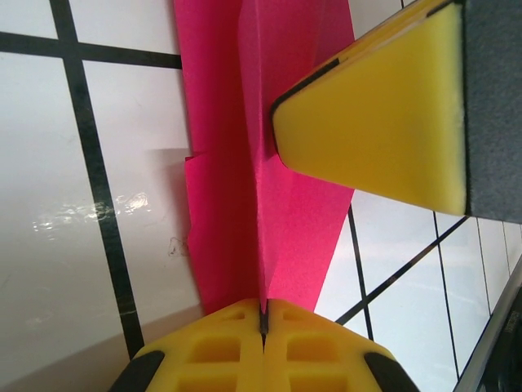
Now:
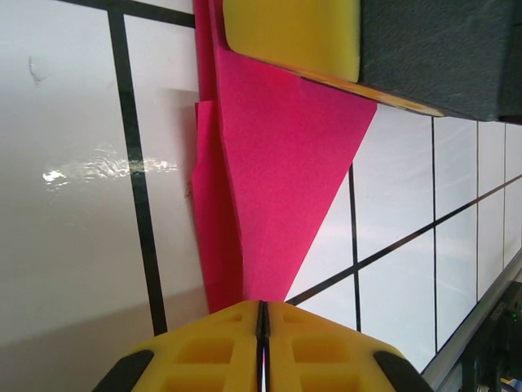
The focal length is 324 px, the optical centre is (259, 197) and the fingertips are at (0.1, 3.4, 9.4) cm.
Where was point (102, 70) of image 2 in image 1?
[60, 125]
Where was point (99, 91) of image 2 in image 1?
[58, 147]
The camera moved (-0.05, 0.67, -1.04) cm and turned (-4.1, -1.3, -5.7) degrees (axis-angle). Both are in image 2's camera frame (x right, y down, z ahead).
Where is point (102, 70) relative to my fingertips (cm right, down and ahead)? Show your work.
Match in image 1: (60, 125)
Lens distortion: small
Without the rotation = (60, 125) rotated by (4.1, 1.3, 5.7) degrees = (75, 82)
Shift in x = 75 − 102 = -27 px
Pixels from centre = 75 − 259 = -184 px
Depth = (focal length × move right − pixels from centre × move ahead) / shift = (324 × (-0.05) − (-184) × (-1.04)) / (-27) = (-16.2 − 191.36) / (-27) = -207.56 / (-27) = 7.7 cm
Right of the camera = (x − centre x) × depth / focal length = (102 − 259) × 7.7 / 324 = -3.7 cm
Down from the camera = (y − centre y) × depth / focal length = (70 − 197) × 7.7 / 324 = -3.0 cm
From the fingertips = (right, down, depth) − fingertips = (-3.7, -3.0, 7.7) − (0.1, 3.4, 9.4) = (-3.8, -6.4, -1.7) cm
Would the fingertips close on that exact spot? no
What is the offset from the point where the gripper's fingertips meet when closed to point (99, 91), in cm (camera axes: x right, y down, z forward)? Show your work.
Match in image 1: (58, 147)
Lens distortion: small
Without the rotation = (58, 147) rotated by (4.1, 1.3, 5.7) degrees = (72, 104)
Shift in x = 72 − 99 = -27 px
Pixels from centre = 72 − 259 = -187 px
Depth = (focal length × move right − pixels from centre × move ahead) / shift = (324 × (-0.05) − (-187) × (-1.04)) / (-27) = (-16.2 − 194.48) / (-27) = -210.68 / (-27) = 7.8 cm
Right of the camera = (x − centre x) × depth / focal length = (99 − 259) × 7.8 / 324 = -3.9 cm
Down from the camera = (y − centre y) × depth / focal length = (91 − 197) × 7.8 / 324 = -2.6 cm
From the fingertips = (right, down, depth) − fingertips = (-3.9, -2.6, 7.8) − (0.1, 3.4, 9.4) = (-4.0, -6.0, -1.6) cm
Would the fingertips close on that exact spot? no
